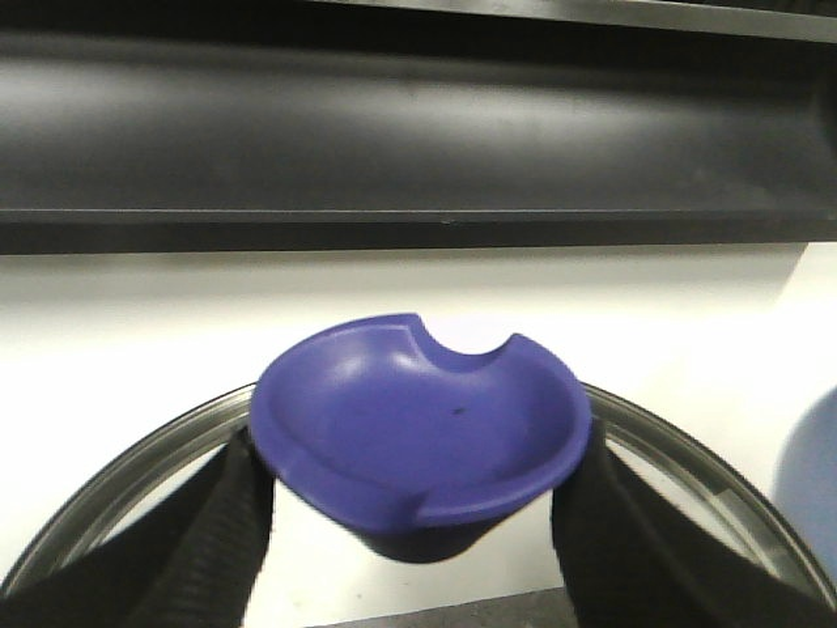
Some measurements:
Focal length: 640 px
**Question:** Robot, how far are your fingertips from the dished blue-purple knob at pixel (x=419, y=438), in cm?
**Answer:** 0.6 cm

